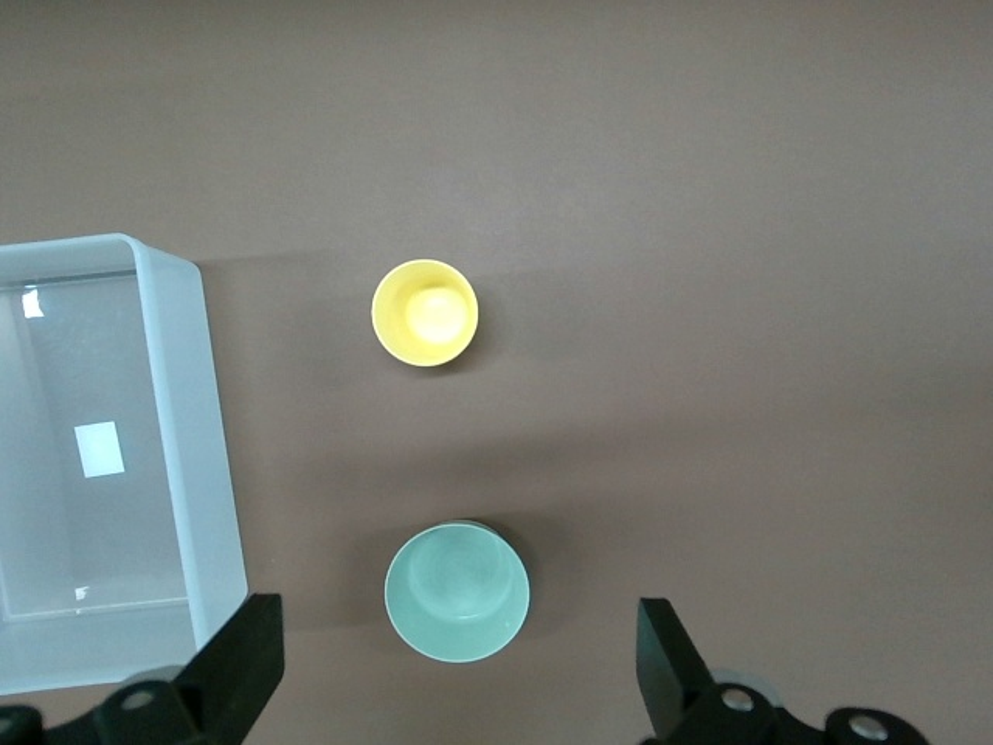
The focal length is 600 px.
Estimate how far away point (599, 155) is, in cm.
49.6
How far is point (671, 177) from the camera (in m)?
0.491
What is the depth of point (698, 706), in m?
0.103
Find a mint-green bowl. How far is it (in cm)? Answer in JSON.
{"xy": [456, 578], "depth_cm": 52.5}
